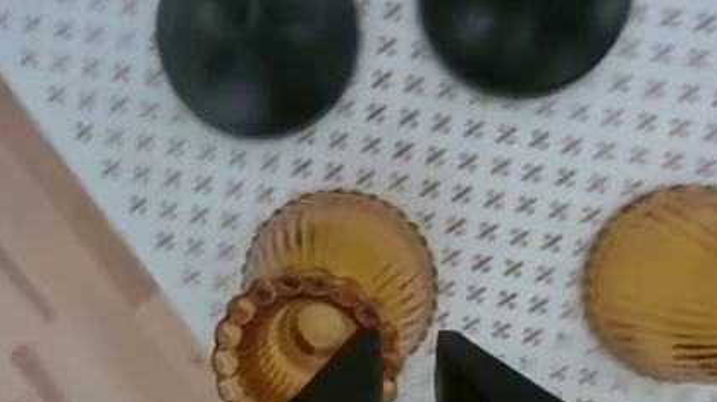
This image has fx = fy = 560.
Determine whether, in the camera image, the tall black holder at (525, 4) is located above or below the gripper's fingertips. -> Above
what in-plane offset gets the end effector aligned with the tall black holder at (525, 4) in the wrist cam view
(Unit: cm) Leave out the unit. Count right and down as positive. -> +3.4, -6.7
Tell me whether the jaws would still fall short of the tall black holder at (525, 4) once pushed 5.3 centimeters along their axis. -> Yes
